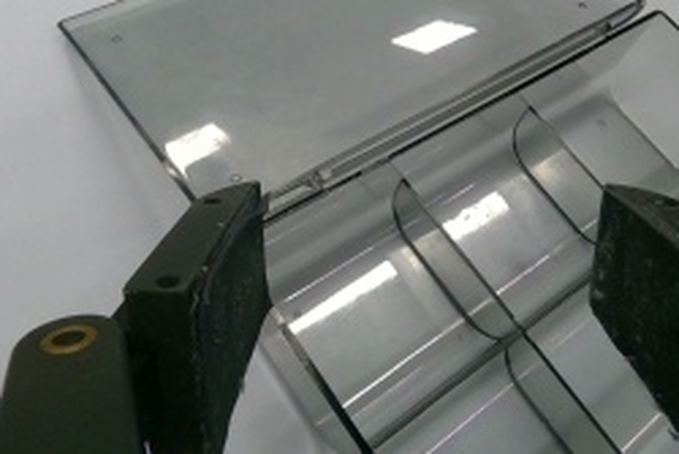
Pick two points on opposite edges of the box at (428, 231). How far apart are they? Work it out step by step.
Physical span: about 17.3 cm
Edges: (286, 379), (632, 21)
Span in the image = sqrt((632 - 286)^2 + (379 - 21)^2) = 498 px
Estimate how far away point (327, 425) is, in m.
0.171
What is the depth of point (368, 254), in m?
0.199
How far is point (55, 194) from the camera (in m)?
0.194
